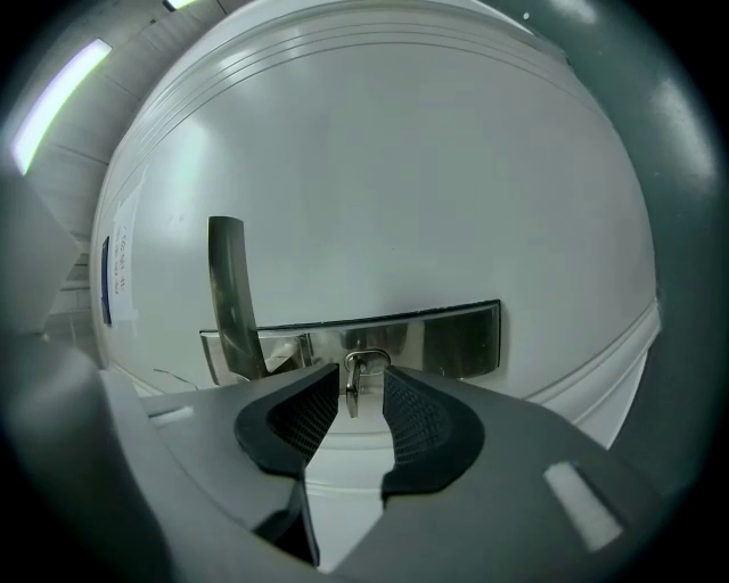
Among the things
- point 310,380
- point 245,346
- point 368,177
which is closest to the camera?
point 310,380

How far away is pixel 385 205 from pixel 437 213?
1.76 inches

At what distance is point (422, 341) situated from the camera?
132 mm

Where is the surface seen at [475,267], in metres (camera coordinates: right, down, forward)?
(0.095, -0.017, 0.132)

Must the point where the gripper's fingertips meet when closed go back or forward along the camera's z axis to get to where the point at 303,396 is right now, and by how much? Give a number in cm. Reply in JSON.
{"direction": "back", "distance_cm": 4.1}

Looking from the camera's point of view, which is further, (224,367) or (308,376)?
(224,367)

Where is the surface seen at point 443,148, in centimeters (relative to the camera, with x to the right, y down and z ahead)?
(7.5, -13.1, 12.8)

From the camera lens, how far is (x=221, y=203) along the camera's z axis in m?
0.144

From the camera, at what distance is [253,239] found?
0.468ft

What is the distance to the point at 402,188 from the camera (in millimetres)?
133

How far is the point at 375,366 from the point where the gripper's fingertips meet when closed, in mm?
40

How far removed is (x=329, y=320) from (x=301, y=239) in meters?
0.073

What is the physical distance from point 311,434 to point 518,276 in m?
0.201

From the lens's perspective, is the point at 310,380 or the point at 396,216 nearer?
the point at 310,380

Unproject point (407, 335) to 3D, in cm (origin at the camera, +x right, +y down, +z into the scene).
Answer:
(3.4, 3.8, 13.2)

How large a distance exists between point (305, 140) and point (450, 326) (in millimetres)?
219

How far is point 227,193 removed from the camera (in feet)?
0.469

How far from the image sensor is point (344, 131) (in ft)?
0.436

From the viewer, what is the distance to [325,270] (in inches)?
5.50

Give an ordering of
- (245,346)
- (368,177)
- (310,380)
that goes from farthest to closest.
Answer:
(368,177) > (245,346) > (310,380)

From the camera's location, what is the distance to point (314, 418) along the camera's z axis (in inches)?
2.90

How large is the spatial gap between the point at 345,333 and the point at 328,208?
104 mm

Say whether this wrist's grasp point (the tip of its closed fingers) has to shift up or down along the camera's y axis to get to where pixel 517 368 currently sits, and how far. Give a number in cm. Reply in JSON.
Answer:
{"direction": "down", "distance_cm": 3.2}

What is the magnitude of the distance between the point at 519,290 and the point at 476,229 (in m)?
0.073

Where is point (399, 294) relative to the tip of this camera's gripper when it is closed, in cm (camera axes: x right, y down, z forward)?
(3.5, -4.7, 3.0)

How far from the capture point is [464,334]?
0.130 metres

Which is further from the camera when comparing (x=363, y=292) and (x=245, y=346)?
(x=363, y=292)
